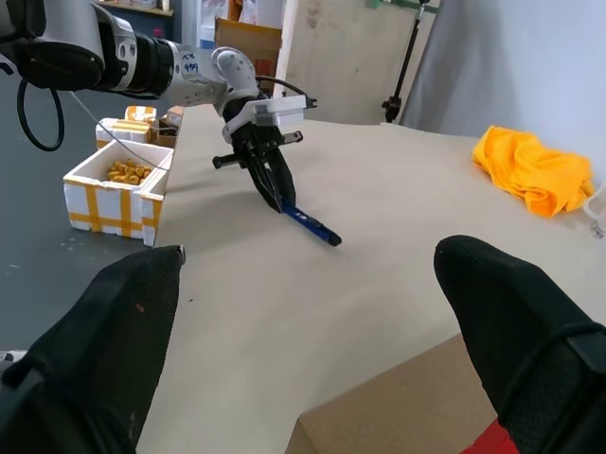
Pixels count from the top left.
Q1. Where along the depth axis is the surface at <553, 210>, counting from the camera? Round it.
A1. Roughly 57 centimetres.

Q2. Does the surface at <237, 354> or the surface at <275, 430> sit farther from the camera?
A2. The surface at <237, 354> is the farther one.

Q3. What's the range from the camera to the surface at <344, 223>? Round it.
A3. Approximately 44 centimetres.

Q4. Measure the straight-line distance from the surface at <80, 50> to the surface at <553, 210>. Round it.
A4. About 65 centimetres apart.

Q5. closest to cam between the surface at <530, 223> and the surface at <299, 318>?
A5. The surface at <299, 318> is the nearer one.

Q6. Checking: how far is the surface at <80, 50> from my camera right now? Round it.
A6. The surface at <80, 50> sits about 29 centimetres away.

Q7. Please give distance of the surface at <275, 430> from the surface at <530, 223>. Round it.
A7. About 49 centimetres, straight-line.

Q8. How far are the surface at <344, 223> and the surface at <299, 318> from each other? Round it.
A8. Around 16 centimetres.

